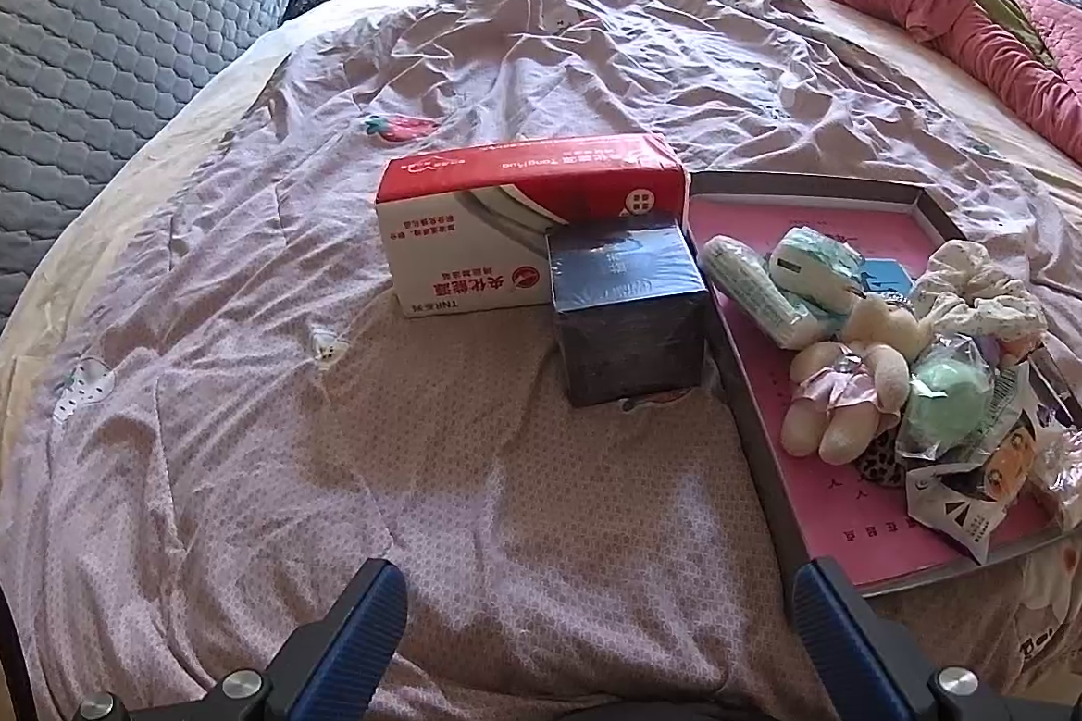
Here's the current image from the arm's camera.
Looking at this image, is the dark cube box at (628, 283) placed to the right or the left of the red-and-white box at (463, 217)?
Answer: right
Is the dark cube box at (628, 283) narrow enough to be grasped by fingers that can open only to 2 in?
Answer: no
